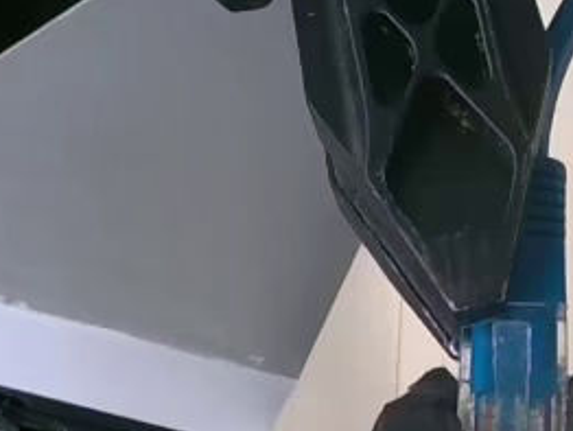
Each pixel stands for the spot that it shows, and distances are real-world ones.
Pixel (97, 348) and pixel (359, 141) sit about 89.5 centimeters from each other.
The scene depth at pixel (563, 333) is 8.8 centimeters.
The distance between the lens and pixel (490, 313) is 9.0 centimeters.
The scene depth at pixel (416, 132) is 9.0 centimeters.
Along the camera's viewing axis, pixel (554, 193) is 8.9 centimeters out.
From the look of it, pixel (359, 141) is 9.2 centimeters from the camera.
